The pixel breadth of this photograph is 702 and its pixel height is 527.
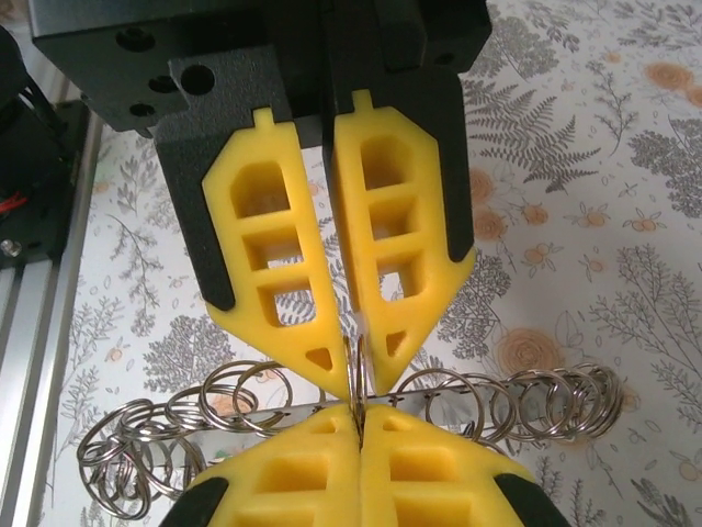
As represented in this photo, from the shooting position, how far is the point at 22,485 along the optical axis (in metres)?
0.26

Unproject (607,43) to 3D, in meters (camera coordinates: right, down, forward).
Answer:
(0.260, -0.226, 0.436)

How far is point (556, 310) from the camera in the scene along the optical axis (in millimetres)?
289

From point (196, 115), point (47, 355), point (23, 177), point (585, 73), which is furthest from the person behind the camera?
point (585, 73)

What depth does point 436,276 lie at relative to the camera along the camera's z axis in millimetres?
95

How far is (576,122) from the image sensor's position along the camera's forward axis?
1.245 ft

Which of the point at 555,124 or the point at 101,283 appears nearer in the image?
the point at 101,283

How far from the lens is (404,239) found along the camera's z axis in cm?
9.3

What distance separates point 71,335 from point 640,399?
0.38 m

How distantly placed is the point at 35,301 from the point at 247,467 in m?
0.35

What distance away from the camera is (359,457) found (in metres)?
0.07

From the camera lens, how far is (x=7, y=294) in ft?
1.10

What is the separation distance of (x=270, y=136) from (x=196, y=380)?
242 mm

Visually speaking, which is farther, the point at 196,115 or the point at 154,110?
the point at 154,110

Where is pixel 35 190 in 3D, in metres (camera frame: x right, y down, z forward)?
(-0.281, -0.064, 0.373)

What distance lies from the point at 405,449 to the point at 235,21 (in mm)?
85

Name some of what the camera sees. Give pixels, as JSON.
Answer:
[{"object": "keyring", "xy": [357, 372]}]

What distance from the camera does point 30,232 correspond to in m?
0.35
